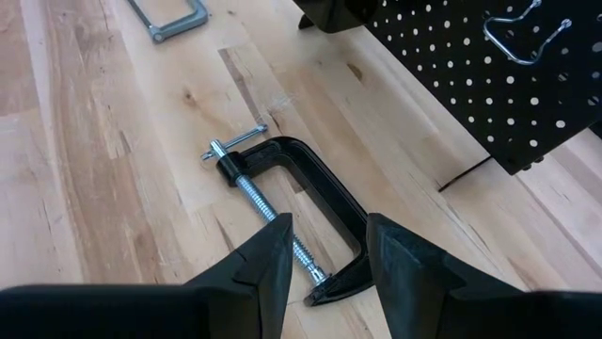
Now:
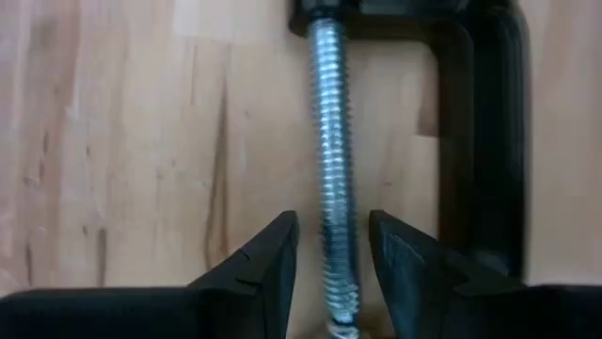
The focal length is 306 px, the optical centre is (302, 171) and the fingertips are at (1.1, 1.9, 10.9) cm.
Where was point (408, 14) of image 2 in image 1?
[264, 160]
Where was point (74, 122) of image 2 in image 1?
[164, 266]
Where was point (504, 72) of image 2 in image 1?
[307, 157]
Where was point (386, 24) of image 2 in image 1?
[259, 167]
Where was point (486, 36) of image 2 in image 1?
[294, 152]
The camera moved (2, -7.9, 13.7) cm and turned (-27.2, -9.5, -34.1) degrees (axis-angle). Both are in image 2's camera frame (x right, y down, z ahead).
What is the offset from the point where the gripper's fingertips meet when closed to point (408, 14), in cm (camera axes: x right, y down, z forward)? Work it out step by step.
Match in image 1: (264, 160)
Lens distortion: small
Without the rotation = (264, 160) rotated by (27.2, 9.5, 34.1) degrees = (373, 2)
Disparity in x = 373 - 408 = -35 px
Pixels from centre = 373 - 302 = 71 px
Depth = (focal length * move right - pixels from centre * move ahead) / disparity = (306 * 2 - 71 * 13.7) / (-35) = (612 - 972.7) / (-35) = -360.7 / (-35) = 10.3 cm
Right of the camera = (x - centre x) * depth / focal length = (408 - 302) * 10.3 / 306 = 3.6 cm
Down from the camera = (y - centre y) * depth / focal length = (14 - 171) * 10.3 / 306 = -5.3 cm
Offset = (right, down, depth) - fingertips = (3.6, -5.3, 10.3) - (1.1, 1.9, 10.9) = (2.5, -7.2, -0.6) cm
Between the fingers? no
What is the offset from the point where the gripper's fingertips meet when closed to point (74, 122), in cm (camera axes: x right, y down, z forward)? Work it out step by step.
Match in image 1: (164, 266)
Lens distortion: small
Without the rotation = (164, 266) rotated by (27.2, 9.5, 34.1) degrees = (231, 48)
Disparity in x = 231 - 74 = 157 px
Pixels from centre = 231 - 302 = -71 px
Depth = (focal length * move right - pixels from centre * move ahead) / disparity = (306 * 2 - (-71) * 13.7) / 157 = (612 - (-972.7)) / 157 = 1584.7 / 157 = 10.1 cm
Right of the camera = (x - centre x) * depth / focal length = (74 - 302) * 10.1 / 306 = -7.5 cm
Down from the camera = (y - centre y) * depth / focal length = (122 - 171) * 10.1 / 306 = -1.6 cm
Offset = (right, down, depth) - fingertips = (-7.5, -1.6, 10.1) - (1.1, 1.9, 10.9) = (-8.6, -3.5, -0.8) cm
Between the fingers? no
